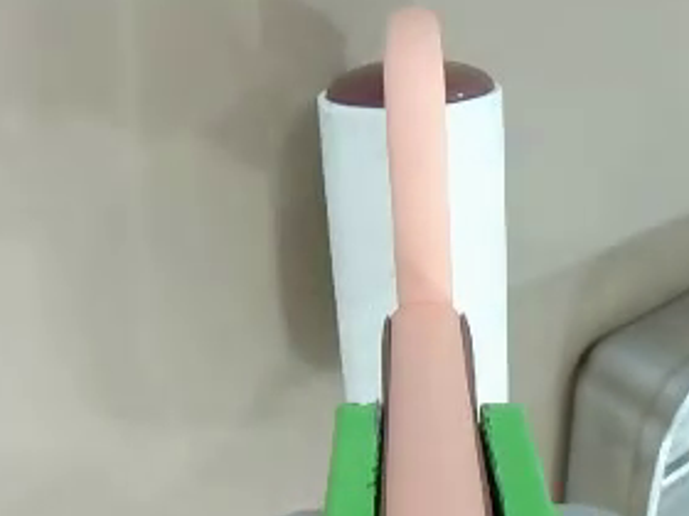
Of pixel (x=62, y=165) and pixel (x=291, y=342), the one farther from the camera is pixel (x=291, y=342).
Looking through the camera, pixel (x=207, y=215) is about 230mm away.
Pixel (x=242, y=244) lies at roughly 240mm from the camera.
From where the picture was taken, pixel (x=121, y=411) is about 235mm away.
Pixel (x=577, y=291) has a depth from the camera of 327mm.
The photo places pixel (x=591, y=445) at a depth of 334mm.
